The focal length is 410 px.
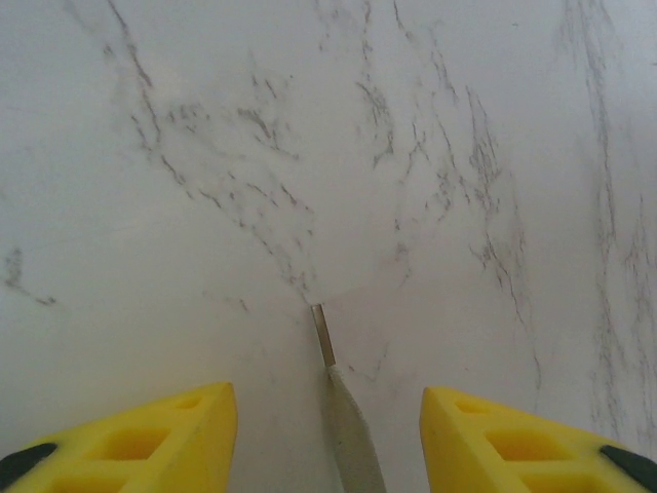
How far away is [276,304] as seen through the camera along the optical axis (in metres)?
0.105

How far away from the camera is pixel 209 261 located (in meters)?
0.095

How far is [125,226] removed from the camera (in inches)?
3.33

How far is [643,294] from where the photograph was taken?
0.259 m

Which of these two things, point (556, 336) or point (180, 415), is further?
point (556, 336)

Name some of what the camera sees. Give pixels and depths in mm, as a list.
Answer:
- table (462, 154): 152 mm

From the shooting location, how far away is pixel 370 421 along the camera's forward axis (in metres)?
0.122

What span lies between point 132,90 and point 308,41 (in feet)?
0.168

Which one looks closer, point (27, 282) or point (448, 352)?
point (27, 282)

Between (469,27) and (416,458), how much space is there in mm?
160

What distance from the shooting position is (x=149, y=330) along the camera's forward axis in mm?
87

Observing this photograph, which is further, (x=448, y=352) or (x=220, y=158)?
(x=448, y=352)

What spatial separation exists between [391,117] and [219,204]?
0.066 meters

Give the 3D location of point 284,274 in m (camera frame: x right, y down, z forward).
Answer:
(-0.011, 0.007, 0.106)

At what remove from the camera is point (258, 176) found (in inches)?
4.03

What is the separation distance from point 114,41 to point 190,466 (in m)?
0.084

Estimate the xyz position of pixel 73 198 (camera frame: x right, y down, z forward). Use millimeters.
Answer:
(-50, -10, 79)

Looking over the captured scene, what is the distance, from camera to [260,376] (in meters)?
0.102
